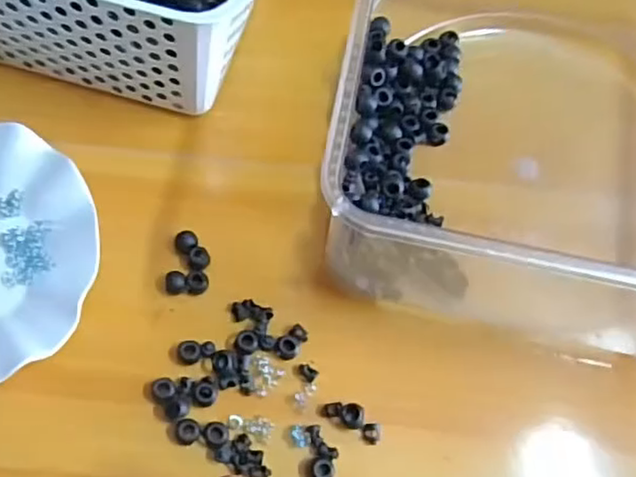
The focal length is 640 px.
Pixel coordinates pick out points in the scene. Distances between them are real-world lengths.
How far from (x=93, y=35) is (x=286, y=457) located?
284 mm

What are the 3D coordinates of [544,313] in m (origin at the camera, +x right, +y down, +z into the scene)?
(0.142, 0.051, 0.443)

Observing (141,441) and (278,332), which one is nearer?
(141,441)

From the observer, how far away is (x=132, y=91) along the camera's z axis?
1.464 feet

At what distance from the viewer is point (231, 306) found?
1.334 feet

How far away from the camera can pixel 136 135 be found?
1.475 feet

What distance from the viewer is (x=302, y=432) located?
14.99 inches

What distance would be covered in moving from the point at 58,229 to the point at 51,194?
0.026 metres

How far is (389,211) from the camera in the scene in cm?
43.8

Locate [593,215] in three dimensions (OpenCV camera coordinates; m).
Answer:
(0.188, -0.013, 0.492)

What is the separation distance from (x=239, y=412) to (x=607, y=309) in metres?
0.245

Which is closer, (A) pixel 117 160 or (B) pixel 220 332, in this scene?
(B) pixel 220 332

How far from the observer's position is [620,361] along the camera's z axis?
1.453 ft

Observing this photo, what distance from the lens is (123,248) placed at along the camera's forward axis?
0.410m

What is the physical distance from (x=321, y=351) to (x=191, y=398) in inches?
3.46

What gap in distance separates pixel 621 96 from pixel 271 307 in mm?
313

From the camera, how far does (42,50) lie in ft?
1.386

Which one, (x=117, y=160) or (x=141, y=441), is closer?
(x=141, y=441)

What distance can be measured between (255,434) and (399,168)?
0.684 feet

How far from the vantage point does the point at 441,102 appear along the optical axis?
1.633 feet

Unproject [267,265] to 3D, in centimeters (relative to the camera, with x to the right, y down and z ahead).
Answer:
(-3.6, 1.9, 42.2)
